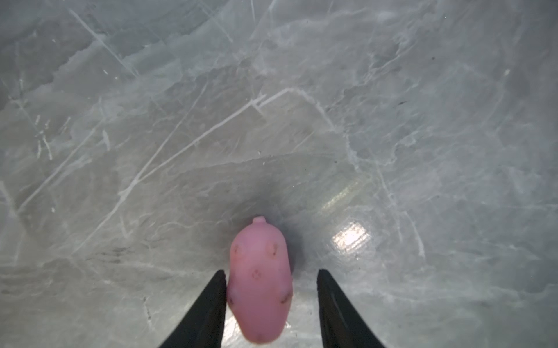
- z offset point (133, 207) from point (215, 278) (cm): 3
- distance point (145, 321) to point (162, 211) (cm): 6
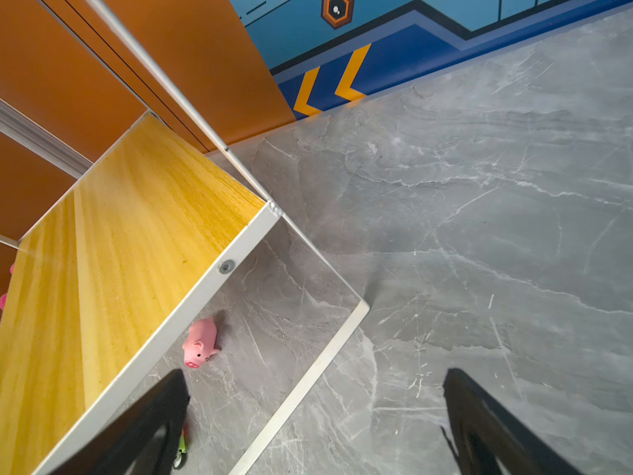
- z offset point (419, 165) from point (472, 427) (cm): 22
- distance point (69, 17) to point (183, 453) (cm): 60
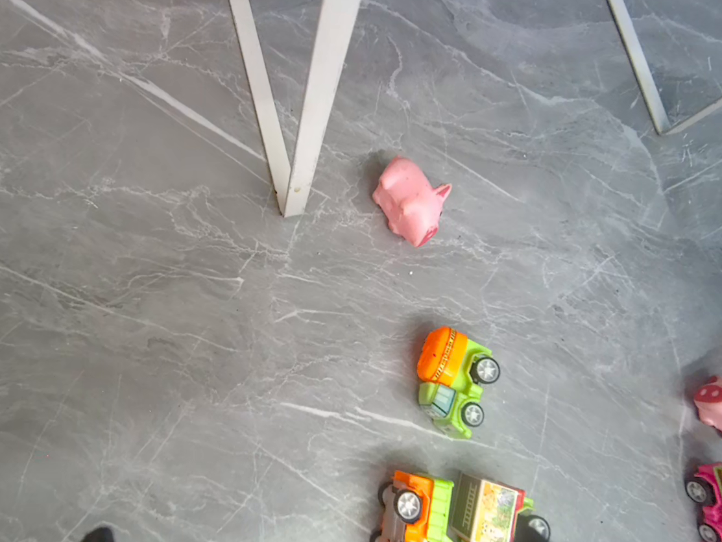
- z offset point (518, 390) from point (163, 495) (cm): 7
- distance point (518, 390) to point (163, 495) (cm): 20
